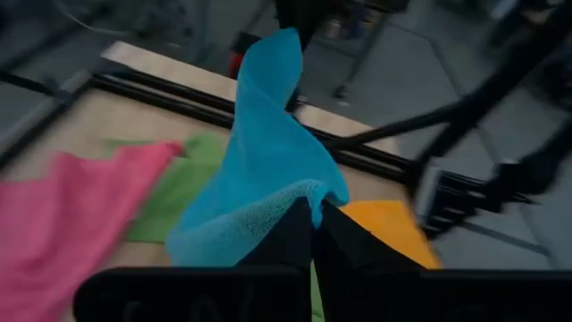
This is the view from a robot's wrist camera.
(1) I'd like the distance from the camera to the spot at pixel (381, 73). Use inches.
Solution: 115.0 inches
(2) Between the spot at pixel (54, 48) and the spot at pixel (454, 188), how far is it, in inches?
Solution: 91.0 inches
(3) Is the spot at pixel (454, 188) more distant from the camera than 20 inches?
Solution: yes
(4) Which one is closer up, the spot at pixel (123, 122) or the spot at pixel (321, 97)?
Solution: the spot at pixel (123, 122)
(5) Which would the camera see as farther away: the spot at pixel (54, 48) or the spot at pixel (387, 230)?
Solution: the spot at pixel (54, 48)
(6) How far does the camera sit from the spot at pixel (114, 88), in inches?
Solution: 23.1 inches
